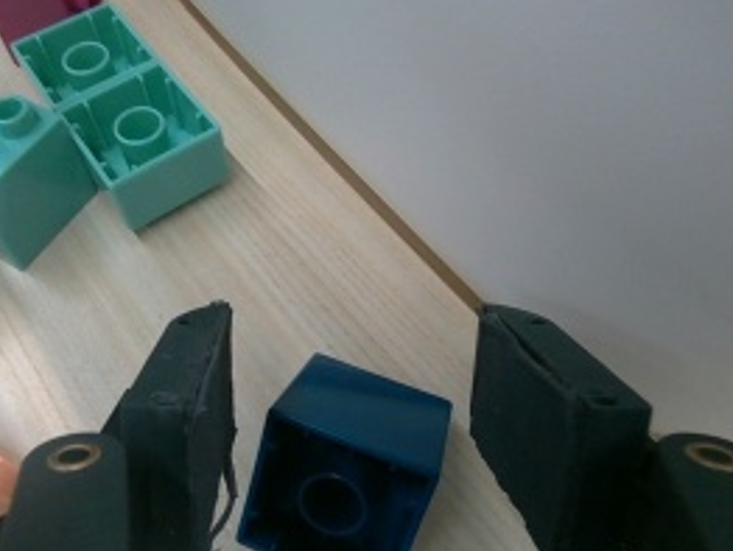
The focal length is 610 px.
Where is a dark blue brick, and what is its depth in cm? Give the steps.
Position in the image: (345, 468)
Edge pixels: (262, 442), (425, 507)
Size in pixels = √((425 − 262)² + (507 − 442)²) = 175 px
Actual size ≈ 3.1 cm
Depth = focal length × actual size / size in pixels = 610 × 3.1 / 175 = 10.8 cm
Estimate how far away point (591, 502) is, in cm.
7.3
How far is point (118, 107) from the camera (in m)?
0.163
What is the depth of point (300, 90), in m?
0.158
